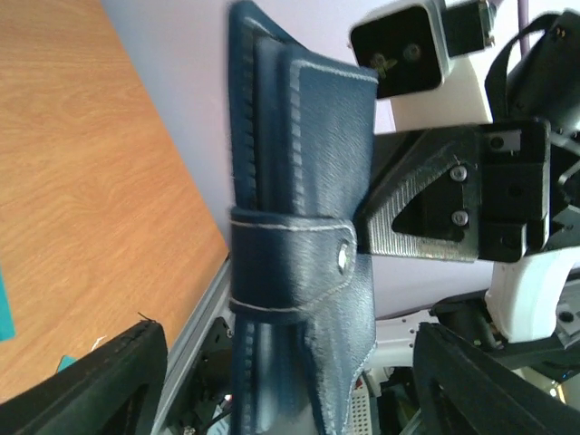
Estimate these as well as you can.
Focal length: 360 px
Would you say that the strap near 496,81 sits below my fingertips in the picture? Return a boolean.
False
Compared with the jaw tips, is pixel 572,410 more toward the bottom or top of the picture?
Bottom
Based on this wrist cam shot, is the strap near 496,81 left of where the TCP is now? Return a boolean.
False
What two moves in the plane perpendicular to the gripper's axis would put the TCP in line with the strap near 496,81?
Right 13.1cm / up 5.1cm
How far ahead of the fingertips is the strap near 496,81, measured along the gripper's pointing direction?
17.3cm
